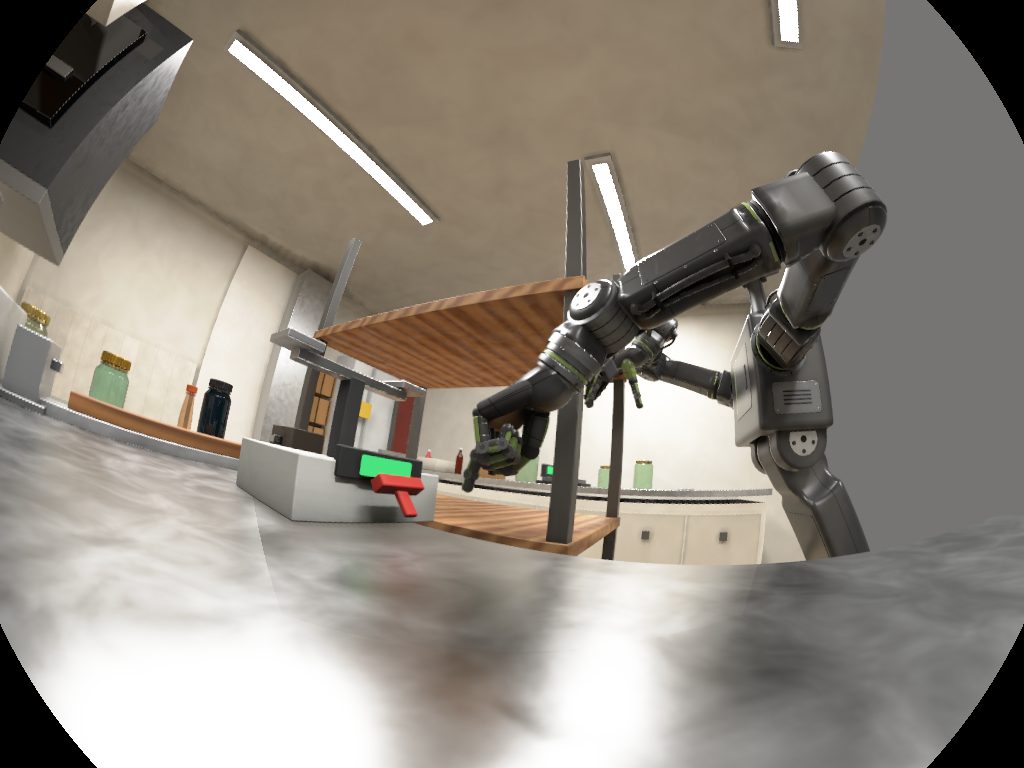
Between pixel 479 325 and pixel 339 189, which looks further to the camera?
pixel 339 189

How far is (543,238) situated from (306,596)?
305.0 cm

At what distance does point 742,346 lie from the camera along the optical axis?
62.8 cm

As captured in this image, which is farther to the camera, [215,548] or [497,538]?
[497,538]

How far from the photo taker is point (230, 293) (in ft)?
8.444

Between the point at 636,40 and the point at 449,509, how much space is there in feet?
7.188

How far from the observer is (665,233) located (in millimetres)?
2478

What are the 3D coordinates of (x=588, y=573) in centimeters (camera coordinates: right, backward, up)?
(5.6, -21.8, -13.8)

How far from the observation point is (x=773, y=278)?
2.639m

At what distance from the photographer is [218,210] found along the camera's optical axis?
226.0 centimetres

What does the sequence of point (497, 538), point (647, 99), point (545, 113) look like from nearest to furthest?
1. point (497, 538)
2. point (647, 99)
3. point (545, 113)

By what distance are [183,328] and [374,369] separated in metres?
2.340

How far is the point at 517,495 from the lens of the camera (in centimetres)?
254.0

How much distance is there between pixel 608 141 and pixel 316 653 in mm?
2431

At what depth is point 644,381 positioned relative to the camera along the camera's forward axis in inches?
137.38

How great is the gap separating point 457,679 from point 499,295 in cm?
55.7

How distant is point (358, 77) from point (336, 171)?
35.66 inches

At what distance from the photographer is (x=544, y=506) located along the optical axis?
2.414m

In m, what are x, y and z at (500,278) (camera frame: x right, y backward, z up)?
(-0.122, -3.507, 1.122)

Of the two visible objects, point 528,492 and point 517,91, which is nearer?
point 517,91

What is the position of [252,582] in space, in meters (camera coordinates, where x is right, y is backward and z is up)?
(-0.113, -0.100, -0.086)

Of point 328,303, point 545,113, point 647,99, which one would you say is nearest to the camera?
point 328,303

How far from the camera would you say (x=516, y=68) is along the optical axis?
1.308 metres
